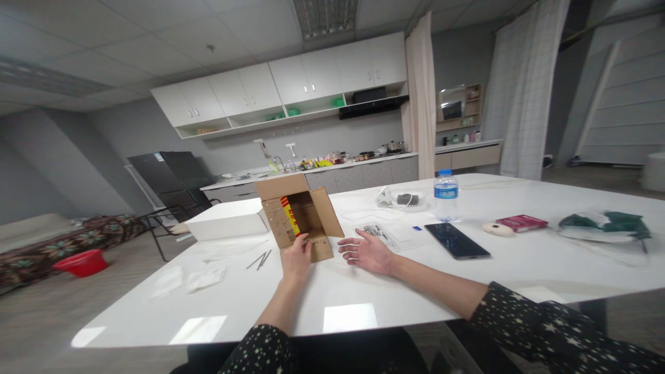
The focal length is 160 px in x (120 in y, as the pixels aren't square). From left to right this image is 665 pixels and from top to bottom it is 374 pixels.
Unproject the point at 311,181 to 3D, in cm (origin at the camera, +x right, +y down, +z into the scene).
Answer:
(-31.2, -15.4, 242.0)

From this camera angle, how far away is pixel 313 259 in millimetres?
471

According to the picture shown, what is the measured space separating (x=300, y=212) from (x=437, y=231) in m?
0.521

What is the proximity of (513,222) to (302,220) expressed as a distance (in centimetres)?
66.6

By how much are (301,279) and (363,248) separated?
17.1 centimetres

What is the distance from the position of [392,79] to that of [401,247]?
2.492 meters

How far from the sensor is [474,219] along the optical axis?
0.539m

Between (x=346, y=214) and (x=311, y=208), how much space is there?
6.67 inches

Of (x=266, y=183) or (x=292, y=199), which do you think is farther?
(x=292, y=199)

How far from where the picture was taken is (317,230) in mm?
622

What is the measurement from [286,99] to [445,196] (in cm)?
247.8

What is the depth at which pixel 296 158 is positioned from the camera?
2772mm

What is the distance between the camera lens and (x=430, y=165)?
2083mm

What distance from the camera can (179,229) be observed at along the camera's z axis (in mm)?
1740

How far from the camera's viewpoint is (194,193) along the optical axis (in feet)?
9.300

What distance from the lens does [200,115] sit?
2.248 m

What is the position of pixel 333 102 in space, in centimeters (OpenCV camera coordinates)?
(1.2, -156.1, 221.6)

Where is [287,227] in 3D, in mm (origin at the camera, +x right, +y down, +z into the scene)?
(-139, 158, 512)

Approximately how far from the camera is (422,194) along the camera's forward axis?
680 mm
